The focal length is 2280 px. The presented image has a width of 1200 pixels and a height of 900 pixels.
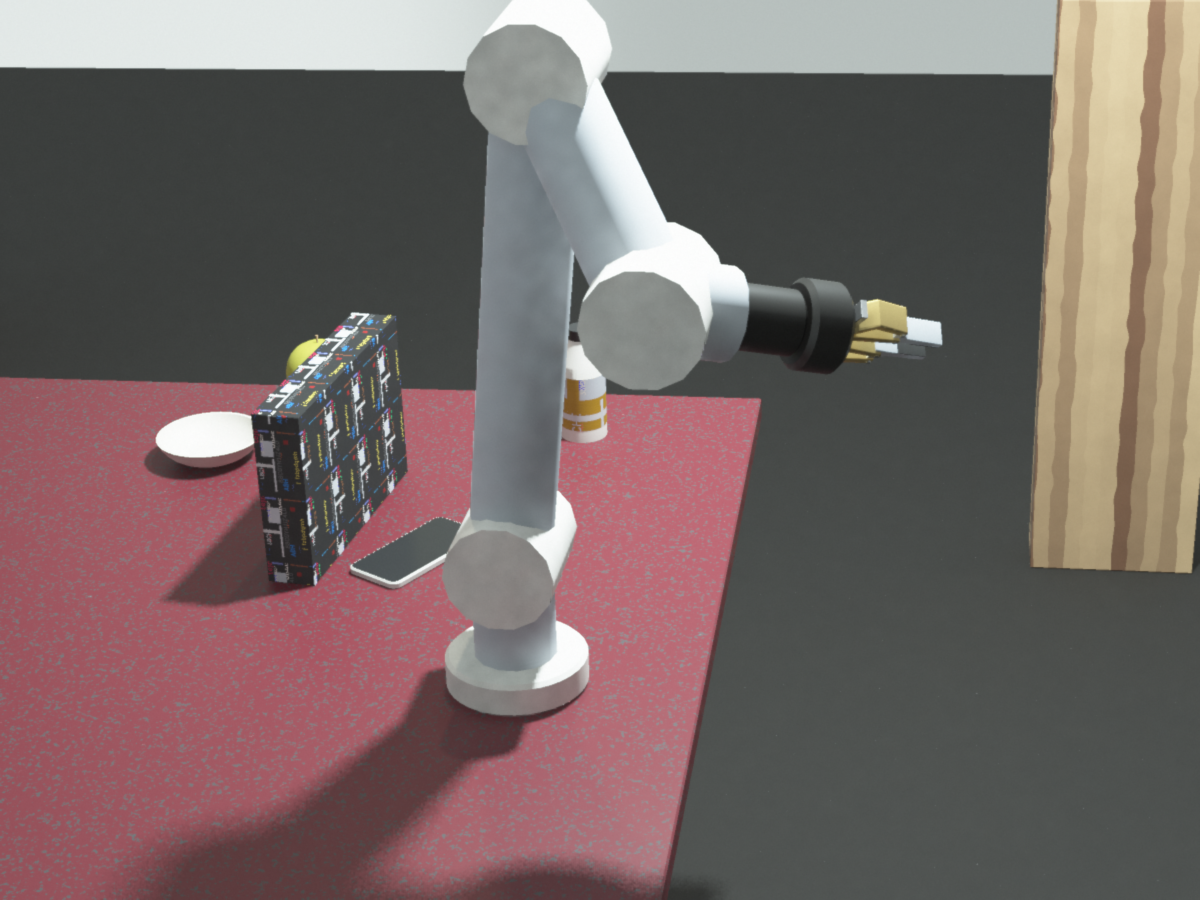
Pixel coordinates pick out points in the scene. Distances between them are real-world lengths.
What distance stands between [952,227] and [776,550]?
5.891 feet

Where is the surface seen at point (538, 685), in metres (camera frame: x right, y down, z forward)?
(-0.058, 0.223, 2.154)

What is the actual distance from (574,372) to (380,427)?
0.26 meters

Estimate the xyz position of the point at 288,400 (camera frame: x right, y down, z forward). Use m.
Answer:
(-0.324, -0.052, 2.372)

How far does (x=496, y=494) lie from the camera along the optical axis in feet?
6.88

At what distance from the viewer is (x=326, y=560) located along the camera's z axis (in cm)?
244.0

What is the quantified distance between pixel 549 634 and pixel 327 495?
0.37 m

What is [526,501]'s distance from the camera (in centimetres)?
209.8

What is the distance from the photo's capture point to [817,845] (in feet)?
11.04

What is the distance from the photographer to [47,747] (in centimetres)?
214.6

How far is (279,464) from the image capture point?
7.748 ft

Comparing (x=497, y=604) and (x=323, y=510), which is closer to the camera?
(x=497, y=604)

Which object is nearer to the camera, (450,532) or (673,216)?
(450,532)

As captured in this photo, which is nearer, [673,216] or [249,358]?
[249,358]

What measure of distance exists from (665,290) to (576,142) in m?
0.16

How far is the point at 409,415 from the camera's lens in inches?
110.44

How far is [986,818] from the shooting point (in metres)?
3.41
